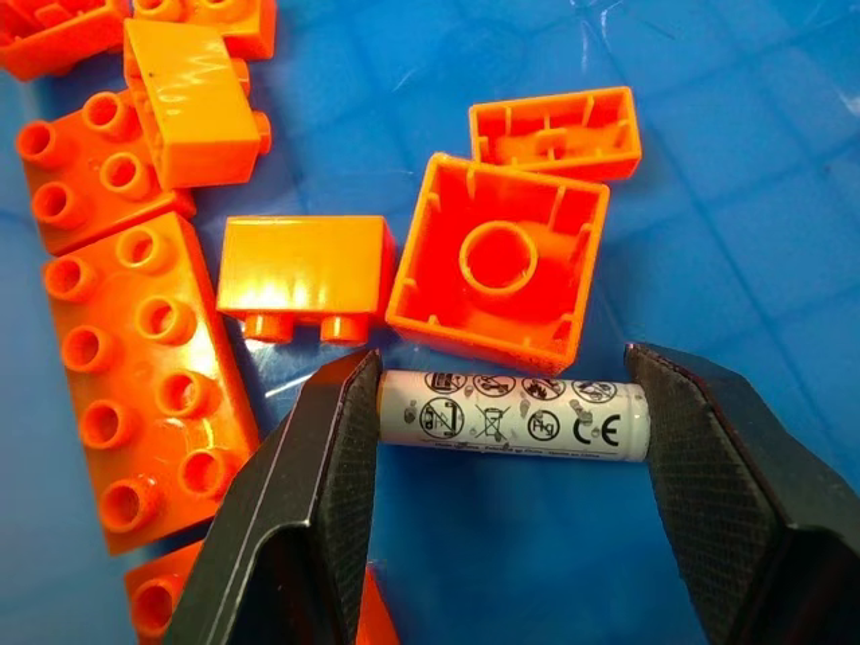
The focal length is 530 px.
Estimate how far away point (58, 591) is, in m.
0.10
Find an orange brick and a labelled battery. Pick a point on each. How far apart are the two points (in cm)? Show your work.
Orange brick: pixel (165, 419), depth ≈ 10.1 cm
Labelled battery: pixel (589, 419), depth ≈ 9.4 cm
Gap in the image plane ≈ 7.9 cm
Depth gap = 10.1 − 9.4 = 0.7 cm
Straight-line distance = √(gap in the image plane² + depth gap²) = √(7.9² + 0.7²) = 7.9 cm
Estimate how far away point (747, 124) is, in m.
0.12
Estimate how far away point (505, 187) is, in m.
0.10
